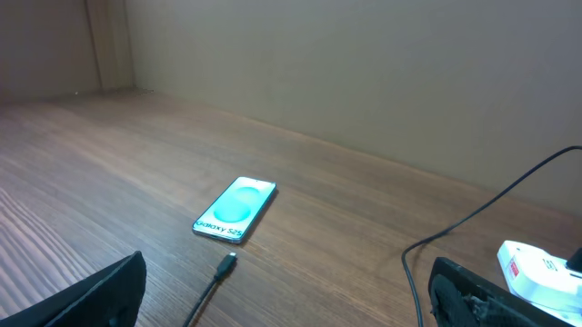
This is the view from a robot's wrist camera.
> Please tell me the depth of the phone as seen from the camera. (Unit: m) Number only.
0.38
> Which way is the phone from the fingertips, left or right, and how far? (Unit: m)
0.08 to the left
